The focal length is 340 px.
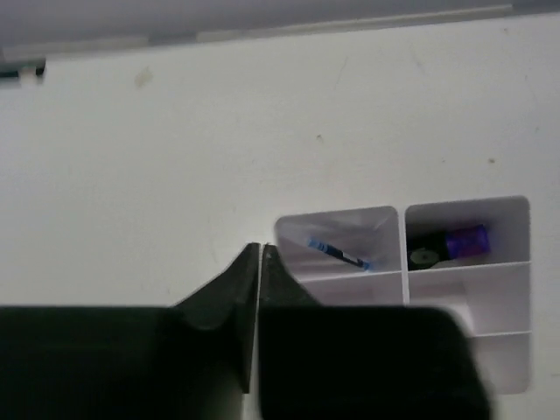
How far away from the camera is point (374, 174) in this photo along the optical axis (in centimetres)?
41.1

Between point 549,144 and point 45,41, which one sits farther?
point 45,41

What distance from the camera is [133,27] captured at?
1.685 ft

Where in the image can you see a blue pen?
(337,251)

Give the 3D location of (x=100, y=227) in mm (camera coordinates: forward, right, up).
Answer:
(411, -208, -18)

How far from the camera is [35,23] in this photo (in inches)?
19.78

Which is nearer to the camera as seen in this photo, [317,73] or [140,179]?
[140,179]

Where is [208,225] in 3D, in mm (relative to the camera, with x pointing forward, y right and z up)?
(404, -76, -14)

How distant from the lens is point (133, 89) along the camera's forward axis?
0.469 metres

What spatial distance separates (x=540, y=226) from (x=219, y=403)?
0.441m

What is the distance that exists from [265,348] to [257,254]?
0.315 feet

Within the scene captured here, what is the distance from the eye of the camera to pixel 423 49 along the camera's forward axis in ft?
1.514

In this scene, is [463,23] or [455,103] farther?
[463,23]

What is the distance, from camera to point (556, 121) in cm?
41.7

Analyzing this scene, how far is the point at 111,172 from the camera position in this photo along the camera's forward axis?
433mm

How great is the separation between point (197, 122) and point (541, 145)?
42.5 centimetres

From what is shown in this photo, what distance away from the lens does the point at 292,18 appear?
19.64 inches

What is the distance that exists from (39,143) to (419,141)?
49.1 centimetres
